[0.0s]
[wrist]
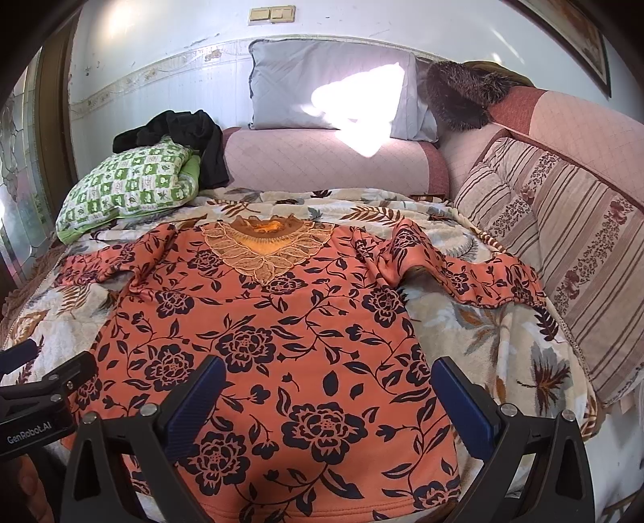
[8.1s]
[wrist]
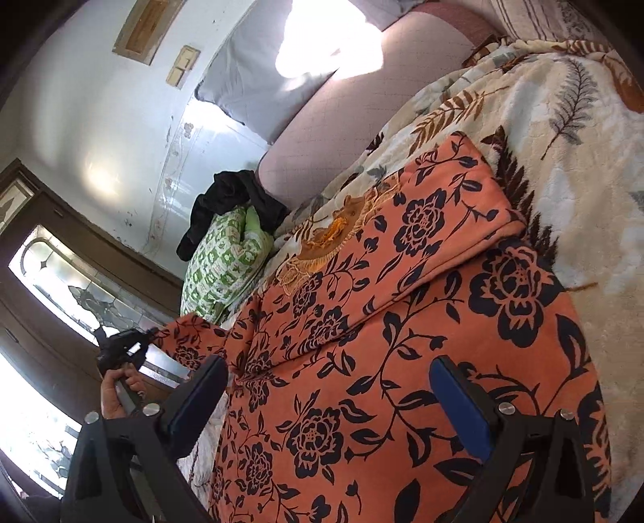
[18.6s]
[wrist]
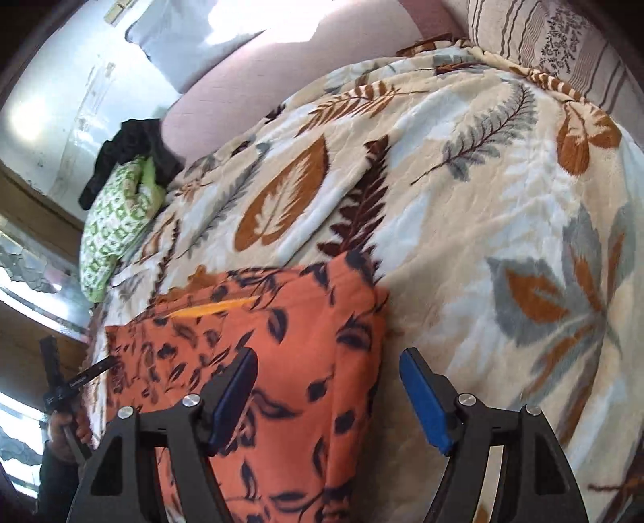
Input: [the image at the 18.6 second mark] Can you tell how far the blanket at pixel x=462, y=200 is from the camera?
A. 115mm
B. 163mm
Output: B
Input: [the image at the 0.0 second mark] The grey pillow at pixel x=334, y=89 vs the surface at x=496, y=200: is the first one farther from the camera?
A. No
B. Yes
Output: B
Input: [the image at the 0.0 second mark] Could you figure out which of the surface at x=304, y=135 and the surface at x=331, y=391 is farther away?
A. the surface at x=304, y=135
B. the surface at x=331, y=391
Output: A
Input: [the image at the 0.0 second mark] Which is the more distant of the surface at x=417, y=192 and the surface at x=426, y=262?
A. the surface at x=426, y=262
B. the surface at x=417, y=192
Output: B
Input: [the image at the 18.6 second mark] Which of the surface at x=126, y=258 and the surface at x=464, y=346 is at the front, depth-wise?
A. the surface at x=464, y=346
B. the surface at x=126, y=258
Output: A
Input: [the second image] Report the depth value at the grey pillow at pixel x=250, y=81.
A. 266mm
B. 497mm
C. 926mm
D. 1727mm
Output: B
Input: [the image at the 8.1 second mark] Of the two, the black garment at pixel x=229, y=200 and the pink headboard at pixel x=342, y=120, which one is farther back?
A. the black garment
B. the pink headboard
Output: A
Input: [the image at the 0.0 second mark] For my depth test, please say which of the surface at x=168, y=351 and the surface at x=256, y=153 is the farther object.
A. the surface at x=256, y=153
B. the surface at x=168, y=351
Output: A
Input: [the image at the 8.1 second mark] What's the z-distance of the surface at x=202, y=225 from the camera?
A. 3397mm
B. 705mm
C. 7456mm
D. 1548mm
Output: B
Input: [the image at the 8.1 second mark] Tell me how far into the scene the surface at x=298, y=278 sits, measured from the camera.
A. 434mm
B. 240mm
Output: A
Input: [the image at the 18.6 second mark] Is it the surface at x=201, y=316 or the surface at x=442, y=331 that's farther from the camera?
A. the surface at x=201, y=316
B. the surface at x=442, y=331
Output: A
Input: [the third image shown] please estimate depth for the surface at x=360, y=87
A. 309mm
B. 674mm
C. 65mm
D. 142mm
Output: A
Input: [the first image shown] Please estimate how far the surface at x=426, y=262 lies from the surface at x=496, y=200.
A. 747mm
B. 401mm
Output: B
